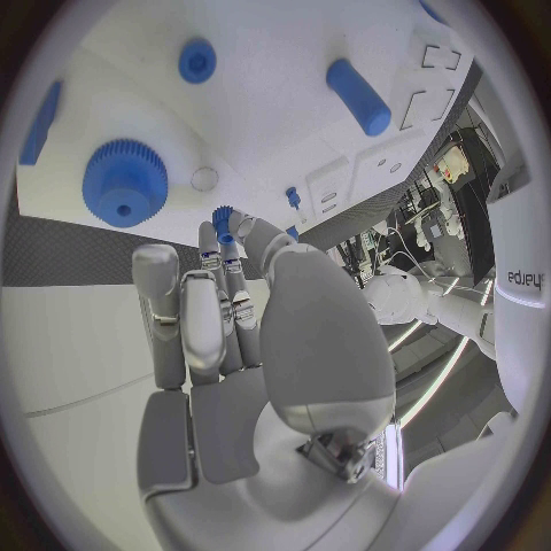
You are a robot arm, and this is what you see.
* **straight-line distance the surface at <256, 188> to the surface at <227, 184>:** 3 centimeters.
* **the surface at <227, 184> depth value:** 13 centimeters.
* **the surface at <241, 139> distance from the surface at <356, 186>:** 20 centimeters.
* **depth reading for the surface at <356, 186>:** 21 centimeters.
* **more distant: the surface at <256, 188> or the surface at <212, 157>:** The surface at <256, 188>.
